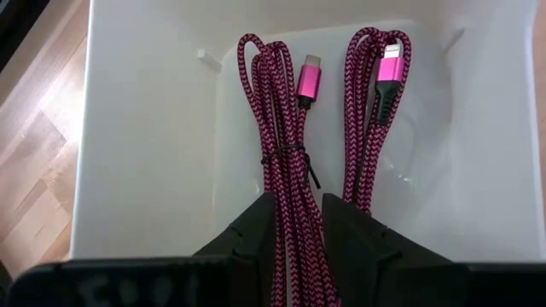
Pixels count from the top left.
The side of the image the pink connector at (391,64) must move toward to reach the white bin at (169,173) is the left.
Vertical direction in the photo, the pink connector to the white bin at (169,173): down.
